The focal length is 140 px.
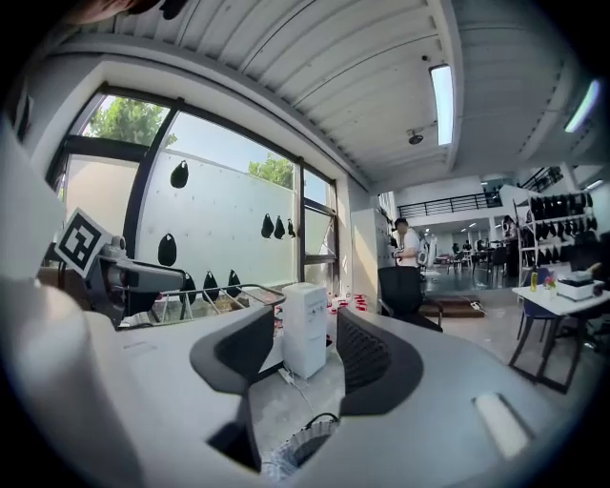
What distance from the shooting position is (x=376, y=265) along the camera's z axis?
1.992 meters

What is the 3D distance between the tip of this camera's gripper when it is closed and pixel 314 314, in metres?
1.148

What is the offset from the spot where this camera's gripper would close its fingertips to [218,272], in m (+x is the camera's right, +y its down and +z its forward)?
(-0.763, 0.246, 1.056)

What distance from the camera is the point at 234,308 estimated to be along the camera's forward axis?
3.292 feet

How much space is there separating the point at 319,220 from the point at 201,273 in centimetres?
179.3

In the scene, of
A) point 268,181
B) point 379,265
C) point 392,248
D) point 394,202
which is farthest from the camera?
point 394,202

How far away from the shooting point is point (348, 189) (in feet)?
8.015

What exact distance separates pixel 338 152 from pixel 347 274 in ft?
6.550

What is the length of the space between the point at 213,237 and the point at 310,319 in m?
1.079

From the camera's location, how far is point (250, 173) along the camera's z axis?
1.463m

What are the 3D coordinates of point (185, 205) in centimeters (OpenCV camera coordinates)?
(-99.7, -27.9, 98.8)

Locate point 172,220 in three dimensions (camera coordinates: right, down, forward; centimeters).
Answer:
(-106.0, -14.5, 90.7)

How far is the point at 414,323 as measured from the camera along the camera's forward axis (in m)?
1.050

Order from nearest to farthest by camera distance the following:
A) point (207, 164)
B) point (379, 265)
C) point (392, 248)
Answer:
point (207, 164), point (379, 265), point (392, 248)

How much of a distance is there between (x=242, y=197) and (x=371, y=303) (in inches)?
88.30

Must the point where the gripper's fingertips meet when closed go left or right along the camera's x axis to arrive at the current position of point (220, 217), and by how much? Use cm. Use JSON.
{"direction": "left", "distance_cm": 76.8}

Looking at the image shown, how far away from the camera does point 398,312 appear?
1.285 m

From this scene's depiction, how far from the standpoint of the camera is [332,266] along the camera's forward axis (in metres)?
2.501

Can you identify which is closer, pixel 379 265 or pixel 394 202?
pixel 379 265

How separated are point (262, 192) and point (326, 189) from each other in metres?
1.426

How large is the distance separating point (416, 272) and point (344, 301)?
37.66 inches

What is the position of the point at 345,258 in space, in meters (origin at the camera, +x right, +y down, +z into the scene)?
(0.686, 0.337, 2.366)

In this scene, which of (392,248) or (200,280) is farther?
(392,248)

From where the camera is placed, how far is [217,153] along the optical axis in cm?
119.4

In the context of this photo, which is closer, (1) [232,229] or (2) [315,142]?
(1) [232,229]

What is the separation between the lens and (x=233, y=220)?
4.273 ft

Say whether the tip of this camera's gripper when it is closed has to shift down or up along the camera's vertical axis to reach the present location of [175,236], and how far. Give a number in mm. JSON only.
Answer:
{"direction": "up", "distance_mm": 68}
